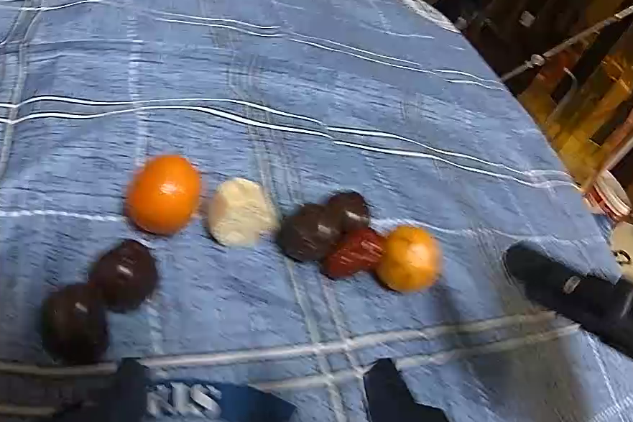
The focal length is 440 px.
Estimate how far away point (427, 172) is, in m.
0.304
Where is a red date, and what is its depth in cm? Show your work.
Position in the image: (361, 249)
Edges: (337, 278), (376, 232)
Size in pixels = √((376 − 337)² + (278 − 232)²) = 60 px
Physical size ≈ 2.9 cm
Depth = focal length × physical size ÷ size in pixels = 440 × 2.9 ÷ 60 = 21.3 cm
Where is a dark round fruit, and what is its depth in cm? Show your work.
Position in the image: (125, 274)
Edges: (108, 251), (143, 300)
Size in pixels = √((143 − 108)² + (300 − 251)²) = 60 px
Physical size ≈ 2.2 cm
Depth = focal length × physical size ÷ size in pixels = 440 × 2.2 ÷ 60 = 16.1 cm
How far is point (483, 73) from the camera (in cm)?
50.4
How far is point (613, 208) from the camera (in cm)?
178.9
